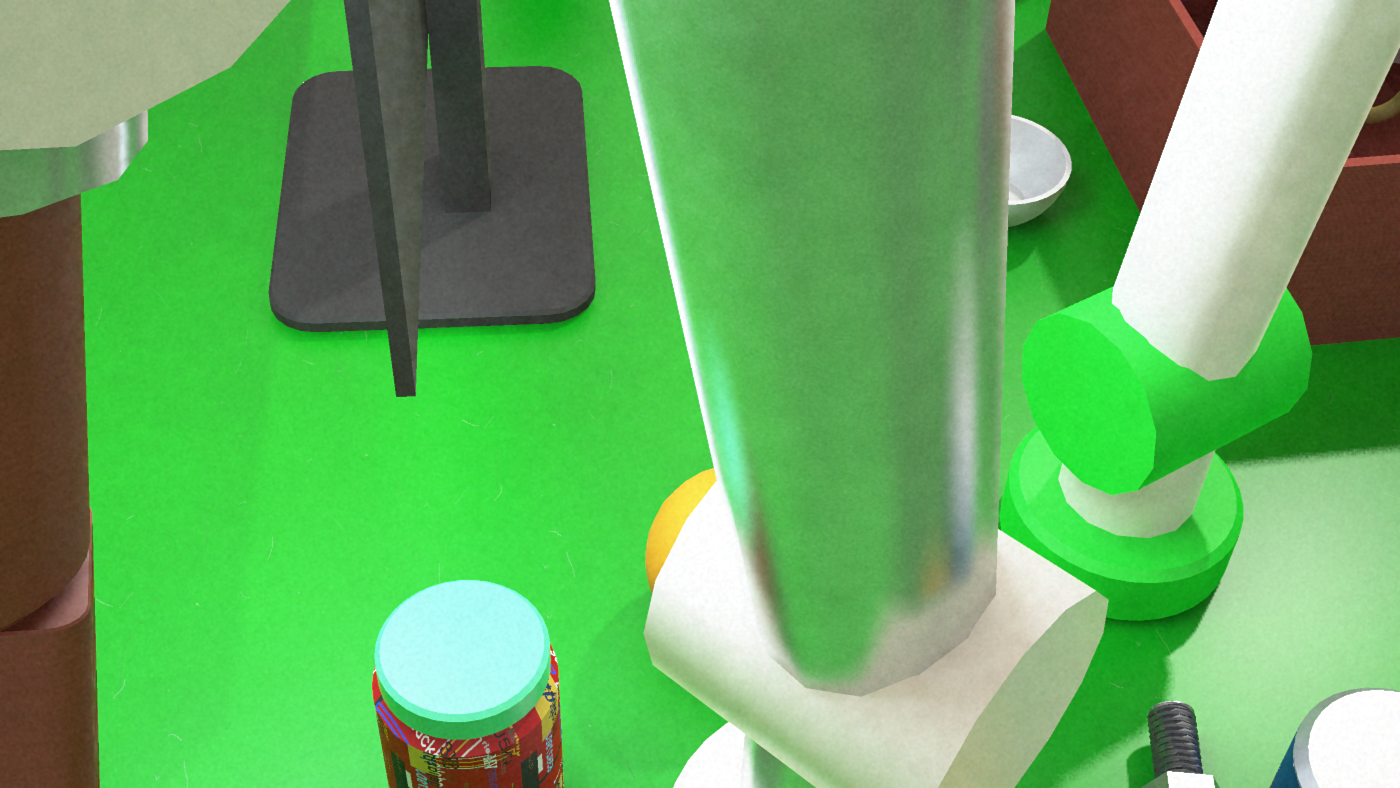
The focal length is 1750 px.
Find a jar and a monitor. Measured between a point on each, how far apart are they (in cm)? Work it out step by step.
Jar: at (468, 691), depth: about 61.9 cm
Monitor: at (474, 208), depth: about 95.5 cm
Offset across the image: about 21.1 cm
Depth offset = 95.5 - 61.9 = 33.6 cm
Straight-line distance = sqrt(offset across the image^2 + depth offset^2) = sqrt(21.1^2 + 33.6^2) = 39.7 cm
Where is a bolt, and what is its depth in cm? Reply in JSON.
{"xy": [1176, 748], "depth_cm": 71.2}
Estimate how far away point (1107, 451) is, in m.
0.725
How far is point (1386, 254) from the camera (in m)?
0.877
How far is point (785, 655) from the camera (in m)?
0.524
